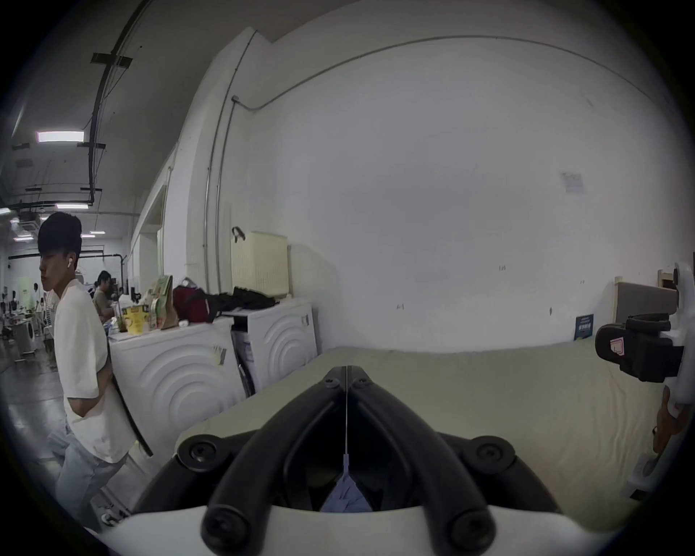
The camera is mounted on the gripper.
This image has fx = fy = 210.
(1) how about the point at [389, 208], is it farther than 3m from the camera
Solution: No.
(2) how about the point at [431, 154], is it farther than 0.6m from the camera
Solution: Yes.
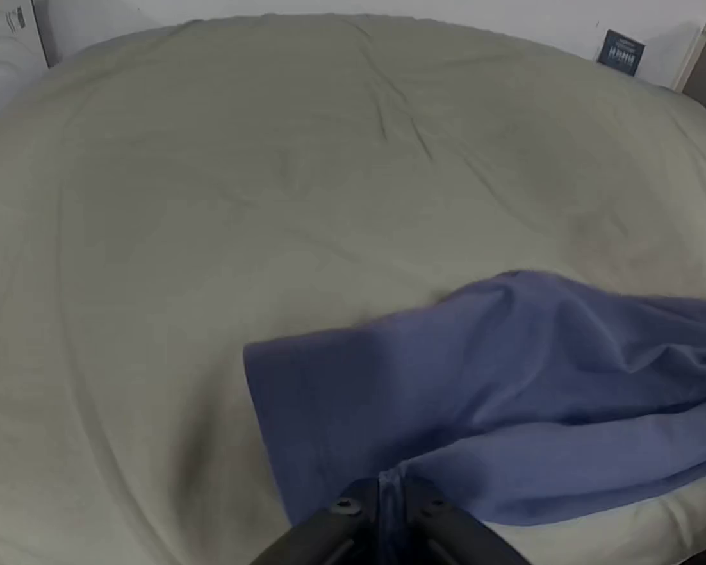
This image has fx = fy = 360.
(3) how about the point at [354, 237], is it farther than 0.17m from the camera
Solution: Yes.
(4) how about the point at [466, 97], is it farther than 0.9m from the camera
Solution: No.
